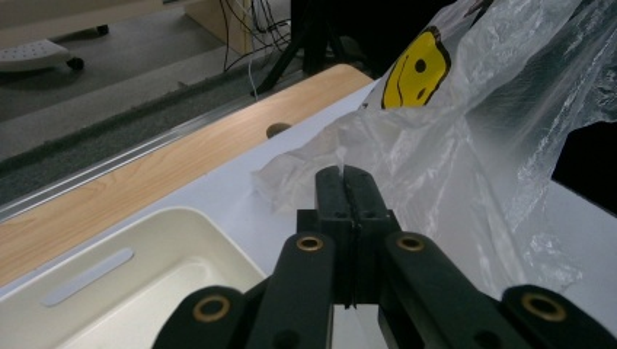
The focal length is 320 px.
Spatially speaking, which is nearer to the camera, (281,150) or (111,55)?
(281,150)

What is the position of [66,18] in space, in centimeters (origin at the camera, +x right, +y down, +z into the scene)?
(-83.3, -53.8, 107.6)

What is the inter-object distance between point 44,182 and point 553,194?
4.676ft

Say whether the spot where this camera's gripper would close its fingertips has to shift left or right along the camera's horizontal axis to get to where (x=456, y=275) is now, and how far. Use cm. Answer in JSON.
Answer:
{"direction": "right", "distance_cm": 1.9}

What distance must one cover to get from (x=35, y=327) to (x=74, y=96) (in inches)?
56.37

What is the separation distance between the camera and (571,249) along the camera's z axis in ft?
1.34

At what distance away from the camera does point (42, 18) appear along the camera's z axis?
3.386 feet

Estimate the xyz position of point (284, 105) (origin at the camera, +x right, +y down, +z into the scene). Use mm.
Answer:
(-43, -123, 562)

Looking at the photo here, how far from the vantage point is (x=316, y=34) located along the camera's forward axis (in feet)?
4.75

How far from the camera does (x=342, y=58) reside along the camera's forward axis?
149.3cm

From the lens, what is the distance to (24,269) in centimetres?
34.1

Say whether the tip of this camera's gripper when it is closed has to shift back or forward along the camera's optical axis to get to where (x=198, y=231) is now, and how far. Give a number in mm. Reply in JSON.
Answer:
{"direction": "forward", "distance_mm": 186}

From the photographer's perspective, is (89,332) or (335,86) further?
(335,86)

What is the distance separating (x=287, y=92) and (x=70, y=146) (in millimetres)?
1058

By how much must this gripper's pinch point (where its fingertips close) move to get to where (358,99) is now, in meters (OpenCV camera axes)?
(0.079, -0.141, 0.448)

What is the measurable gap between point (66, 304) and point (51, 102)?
4.699ft

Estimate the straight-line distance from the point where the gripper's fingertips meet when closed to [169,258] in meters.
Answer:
0.27

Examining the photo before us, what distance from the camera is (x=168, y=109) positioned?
4.470 ft

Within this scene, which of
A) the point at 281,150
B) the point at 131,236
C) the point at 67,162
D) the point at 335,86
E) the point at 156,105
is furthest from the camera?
the point at 156,105

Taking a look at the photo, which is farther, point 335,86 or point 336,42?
point 336,42

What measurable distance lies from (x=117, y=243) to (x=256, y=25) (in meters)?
1.55

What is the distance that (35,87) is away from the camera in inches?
53.57

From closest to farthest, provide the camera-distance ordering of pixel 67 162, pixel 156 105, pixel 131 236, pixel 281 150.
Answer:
1. pixel 131 236
2. pixel 281 150
3. pixel 67 162
4. pixel 156 105

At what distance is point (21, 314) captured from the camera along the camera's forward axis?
0.23 meters

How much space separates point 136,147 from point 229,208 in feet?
3.27

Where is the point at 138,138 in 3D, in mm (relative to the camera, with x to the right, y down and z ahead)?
(-674, -143, 1248)

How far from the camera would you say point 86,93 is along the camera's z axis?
1369mm
